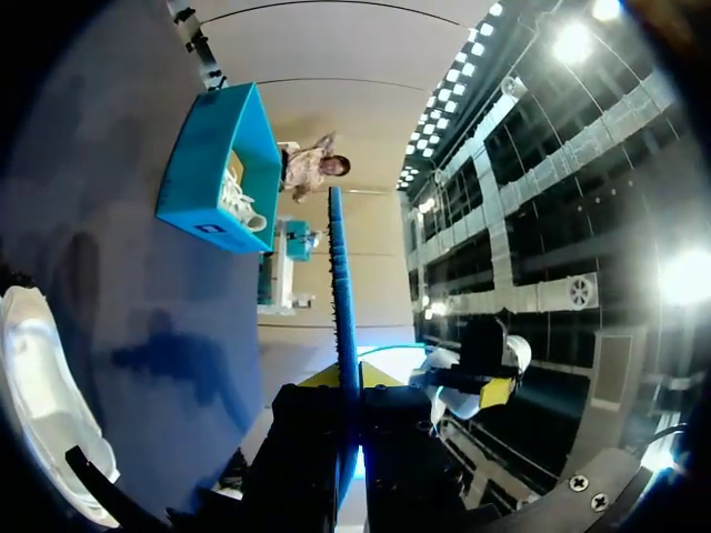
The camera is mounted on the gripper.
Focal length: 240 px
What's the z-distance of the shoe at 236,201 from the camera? 1.5 feet
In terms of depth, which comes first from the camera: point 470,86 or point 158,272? point 158,272
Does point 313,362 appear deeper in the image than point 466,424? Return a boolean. false
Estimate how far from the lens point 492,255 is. 15.4 feet
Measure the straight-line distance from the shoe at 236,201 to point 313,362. 6.2 feet
